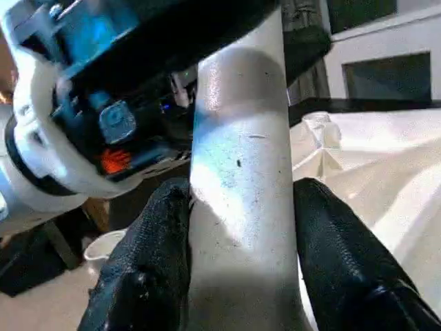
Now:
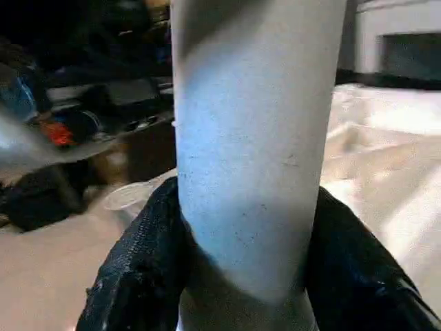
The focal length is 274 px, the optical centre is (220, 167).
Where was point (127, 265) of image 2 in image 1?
on the gripper
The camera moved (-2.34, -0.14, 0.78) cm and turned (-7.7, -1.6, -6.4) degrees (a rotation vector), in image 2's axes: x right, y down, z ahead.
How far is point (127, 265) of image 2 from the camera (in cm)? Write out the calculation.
Match in image 1: it moves with the camera, so can't triangulate
Depth ≈ 6.1 cm
